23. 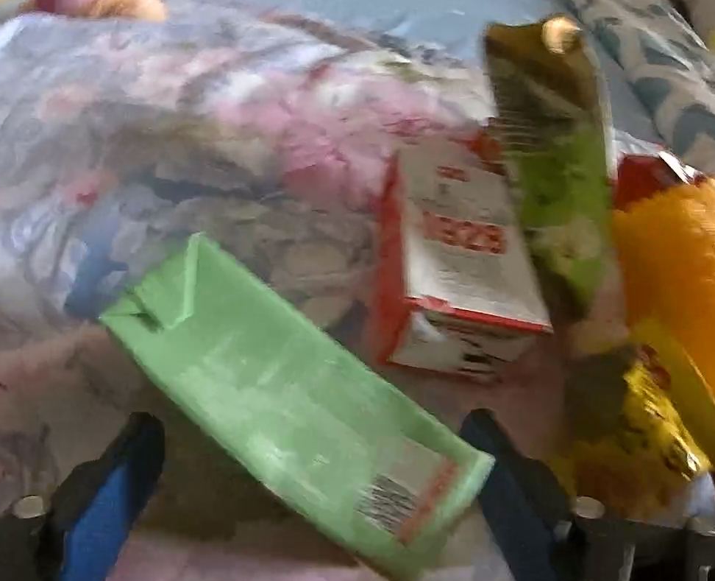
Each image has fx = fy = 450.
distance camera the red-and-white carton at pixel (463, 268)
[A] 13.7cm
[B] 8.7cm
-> [A]
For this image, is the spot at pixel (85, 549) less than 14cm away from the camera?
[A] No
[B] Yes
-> [B]
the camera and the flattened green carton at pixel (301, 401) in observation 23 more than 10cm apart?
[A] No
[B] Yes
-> [A]
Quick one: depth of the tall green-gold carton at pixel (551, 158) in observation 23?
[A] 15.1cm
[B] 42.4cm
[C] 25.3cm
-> [A]
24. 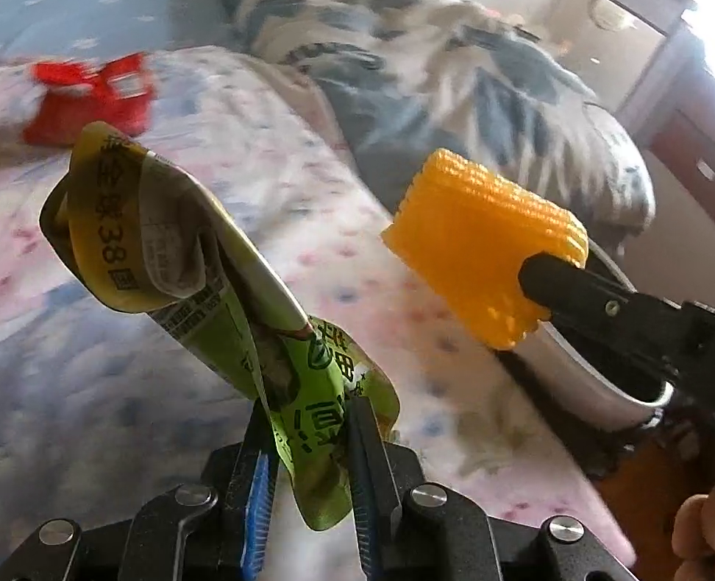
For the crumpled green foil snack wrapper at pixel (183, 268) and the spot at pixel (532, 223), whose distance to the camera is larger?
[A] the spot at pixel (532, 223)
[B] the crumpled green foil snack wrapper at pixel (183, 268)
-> [A]
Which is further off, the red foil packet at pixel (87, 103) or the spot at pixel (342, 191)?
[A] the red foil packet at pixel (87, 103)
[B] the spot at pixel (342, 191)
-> [B]
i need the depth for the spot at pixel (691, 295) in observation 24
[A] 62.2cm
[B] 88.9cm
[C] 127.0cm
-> [C]
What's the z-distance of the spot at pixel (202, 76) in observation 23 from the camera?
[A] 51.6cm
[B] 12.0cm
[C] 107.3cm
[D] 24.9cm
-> [D]
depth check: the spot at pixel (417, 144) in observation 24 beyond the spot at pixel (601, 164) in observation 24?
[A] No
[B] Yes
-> [A]
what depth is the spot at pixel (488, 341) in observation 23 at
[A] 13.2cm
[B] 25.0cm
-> [A]
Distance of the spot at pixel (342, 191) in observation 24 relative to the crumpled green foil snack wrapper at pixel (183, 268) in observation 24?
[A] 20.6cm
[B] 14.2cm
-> [A]
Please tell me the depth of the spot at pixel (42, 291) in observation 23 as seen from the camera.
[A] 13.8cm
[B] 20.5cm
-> [A]
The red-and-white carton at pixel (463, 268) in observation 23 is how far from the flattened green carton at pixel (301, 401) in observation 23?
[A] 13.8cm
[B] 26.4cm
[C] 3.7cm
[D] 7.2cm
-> [D]
